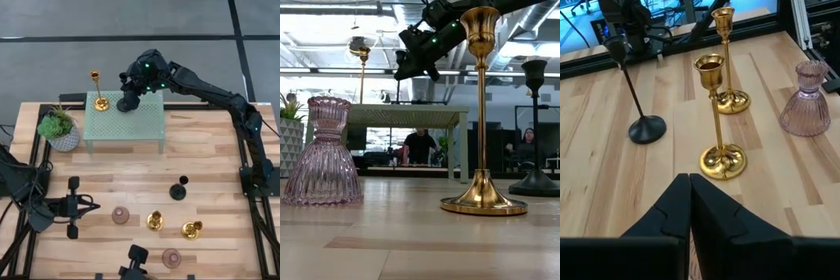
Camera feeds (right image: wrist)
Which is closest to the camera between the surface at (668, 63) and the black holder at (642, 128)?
the black holder at (642, 128)
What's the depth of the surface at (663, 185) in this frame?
roughly 37.3cm
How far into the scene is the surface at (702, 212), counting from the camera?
roughly 7.9cm
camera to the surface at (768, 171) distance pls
roughly 36.7cm
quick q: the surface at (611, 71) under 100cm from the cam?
yes
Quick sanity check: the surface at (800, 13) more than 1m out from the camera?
no
